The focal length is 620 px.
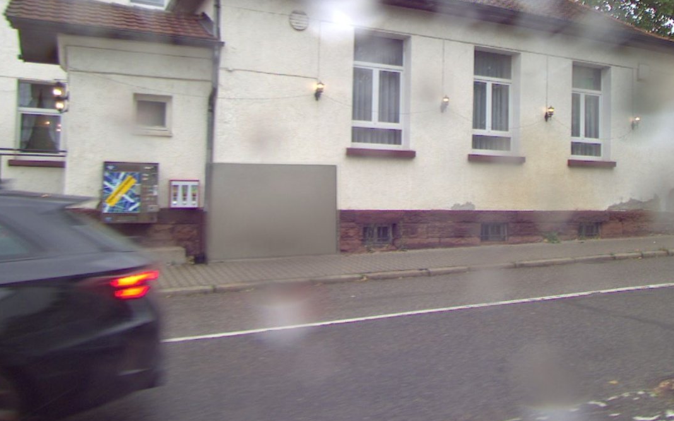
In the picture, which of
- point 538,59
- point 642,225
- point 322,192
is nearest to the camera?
point 322,192

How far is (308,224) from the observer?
1187 centimetres

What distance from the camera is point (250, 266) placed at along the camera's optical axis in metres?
11.6

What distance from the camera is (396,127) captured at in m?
13.7

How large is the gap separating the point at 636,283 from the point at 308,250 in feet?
19.0

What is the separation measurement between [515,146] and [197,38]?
25.1 ft

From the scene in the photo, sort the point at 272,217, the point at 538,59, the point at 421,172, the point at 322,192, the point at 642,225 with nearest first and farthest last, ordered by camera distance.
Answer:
the point at 272,217 → the point at 322,192 → the point at 421,172 → the point at 538,59 → the point at 642,225

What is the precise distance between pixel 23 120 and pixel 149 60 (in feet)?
18.3

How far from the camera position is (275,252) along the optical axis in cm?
1163

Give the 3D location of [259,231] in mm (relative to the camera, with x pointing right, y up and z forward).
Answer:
(-1389, -352, 11493)

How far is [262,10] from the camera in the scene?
11942 mm

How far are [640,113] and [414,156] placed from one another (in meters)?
7.26

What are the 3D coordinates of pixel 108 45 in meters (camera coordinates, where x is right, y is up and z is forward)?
(-4.02, 2.82, 11.17)

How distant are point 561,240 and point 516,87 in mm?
3631

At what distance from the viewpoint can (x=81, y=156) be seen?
11.2 metres

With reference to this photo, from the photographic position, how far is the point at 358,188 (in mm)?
12931

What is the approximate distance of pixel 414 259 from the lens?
453 inches

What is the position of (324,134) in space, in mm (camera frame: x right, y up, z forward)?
(-241, 1481, 12537)

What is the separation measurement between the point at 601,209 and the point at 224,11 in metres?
10.4

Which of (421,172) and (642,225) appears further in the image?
(642,225)

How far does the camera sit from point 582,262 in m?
11.3

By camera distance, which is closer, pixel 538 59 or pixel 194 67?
pixel 194 67

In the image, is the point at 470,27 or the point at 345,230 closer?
the point at 345,230
